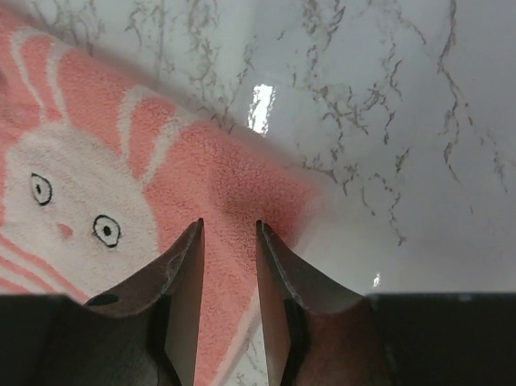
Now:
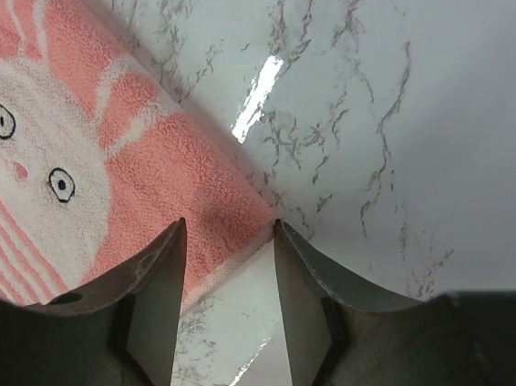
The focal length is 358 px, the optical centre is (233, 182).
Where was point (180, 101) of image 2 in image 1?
[226, 108]
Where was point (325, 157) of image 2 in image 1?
[391, 114]
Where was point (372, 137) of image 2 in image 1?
[435, 78]
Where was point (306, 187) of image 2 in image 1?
[379, 151]
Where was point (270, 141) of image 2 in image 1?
[329, 117]
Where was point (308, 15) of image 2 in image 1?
out of view
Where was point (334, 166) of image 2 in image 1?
[402, 119]
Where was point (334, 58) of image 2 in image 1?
[373, 16]
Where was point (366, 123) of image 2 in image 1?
[425, 66]
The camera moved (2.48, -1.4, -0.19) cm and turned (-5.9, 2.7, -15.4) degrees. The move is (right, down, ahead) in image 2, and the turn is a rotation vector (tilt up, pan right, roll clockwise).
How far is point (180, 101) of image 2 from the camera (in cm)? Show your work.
In image 1: (226, 108)
Lens distortion: small
Without the rotation = (226, 108) rotated by (5.9, -2.7, 15.4) degrees = (234, 67)
Parallax in x = 234 − 180 = 54 px
Pixels from centre = 234 − 233 = 1 px
Depth = (focal length × move right − pixels from centre × move ahead) / parallax = (358 × 2.48 − 1 × (-0.19)) / 54 = (887.84 − (-0.19)) / 54 = 888.03 / 54 = 16.4 cm
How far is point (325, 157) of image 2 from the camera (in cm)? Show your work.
In image 1: (391, 114)
Lens distortion: small
Without the rotation = (391, 114) rotated by (5.9, -2.7, 15.4) degrees = (391, 120)
Parallax in x = 391 − 325 = 66 px
Pixels from centre = 391 − 233 = 158 px
Depth = (focal length × move right − pixels from centre × move ahead) / parallax = (358 × 2.48 − 158 × (-0.19)) / 66 = (887.84 − (-30.02)) / 66 = 917.86 / 66 = 13.9 cm
